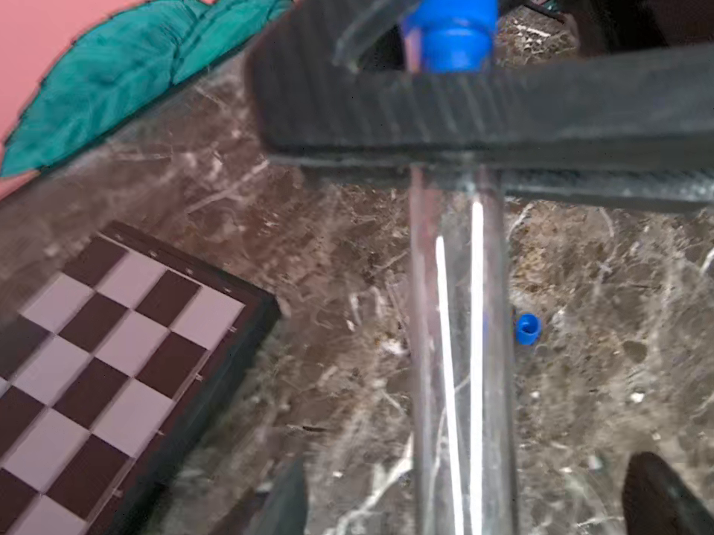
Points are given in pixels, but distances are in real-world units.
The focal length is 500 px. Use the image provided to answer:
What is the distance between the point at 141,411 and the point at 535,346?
24.9cm

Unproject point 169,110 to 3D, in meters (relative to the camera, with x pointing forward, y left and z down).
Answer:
(0.509, 0.174, -0.144)

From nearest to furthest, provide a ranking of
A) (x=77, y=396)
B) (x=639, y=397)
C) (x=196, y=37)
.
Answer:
1. (x=639, y=397)
2. (x=77, y=396)
3. (x=196, y=37)

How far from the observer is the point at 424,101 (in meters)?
0.069

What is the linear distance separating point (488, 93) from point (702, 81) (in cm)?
2.7

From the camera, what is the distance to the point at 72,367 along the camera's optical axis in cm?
35.9

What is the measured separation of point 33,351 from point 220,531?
33.3cm

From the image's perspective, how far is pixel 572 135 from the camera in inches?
2.36

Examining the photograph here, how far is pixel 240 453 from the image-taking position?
1.139 feet

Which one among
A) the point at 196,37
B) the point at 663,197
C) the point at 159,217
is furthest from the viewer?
the point at 196,37

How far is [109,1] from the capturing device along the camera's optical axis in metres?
0.475

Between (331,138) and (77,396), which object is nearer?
(331,138)

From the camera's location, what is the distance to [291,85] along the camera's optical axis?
0.077 m

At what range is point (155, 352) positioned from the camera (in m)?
0.356

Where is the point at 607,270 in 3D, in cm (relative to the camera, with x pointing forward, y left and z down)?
(36.6, -19.5, 0.3)

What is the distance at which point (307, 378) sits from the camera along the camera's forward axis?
0.363 m

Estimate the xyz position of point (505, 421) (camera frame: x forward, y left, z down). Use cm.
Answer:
(8.2, -2.4, 2.3)

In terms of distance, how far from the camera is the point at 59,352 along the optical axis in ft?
1.195

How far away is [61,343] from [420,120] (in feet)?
1.174

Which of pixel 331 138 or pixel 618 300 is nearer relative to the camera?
pixel 331 138

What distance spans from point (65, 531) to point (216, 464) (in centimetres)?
7.3

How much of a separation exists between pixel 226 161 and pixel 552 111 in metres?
0.435

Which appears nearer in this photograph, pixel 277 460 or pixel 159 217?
pixel 277 460
